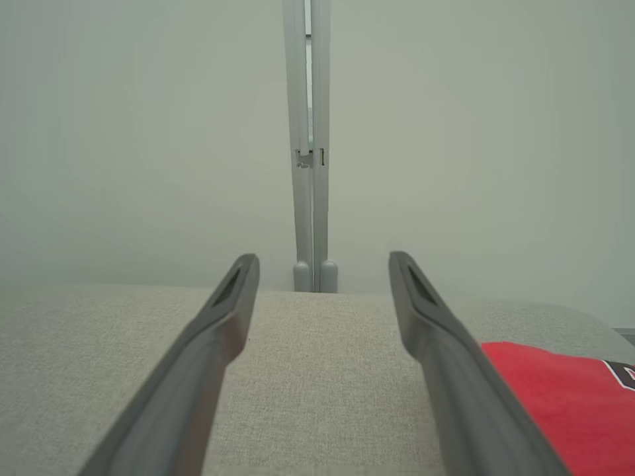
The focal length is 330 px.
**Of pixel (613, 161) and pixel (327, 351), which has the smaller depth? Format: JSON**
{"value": "pixel (327, 351)"}

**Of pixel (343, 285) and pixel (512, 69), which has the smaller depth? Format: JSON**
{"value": "pixel (512, 69)"}

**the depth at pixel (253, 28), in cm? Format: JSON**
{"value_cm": 44.9}

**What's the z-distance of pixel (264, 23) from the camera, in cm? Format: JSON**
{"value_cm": 44.4}

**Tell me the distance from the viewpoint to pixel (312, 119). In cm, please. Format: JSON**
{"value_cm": 50.7}

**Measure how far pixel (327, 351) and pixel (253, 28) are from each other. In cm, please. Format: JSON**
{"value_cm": 44.0}

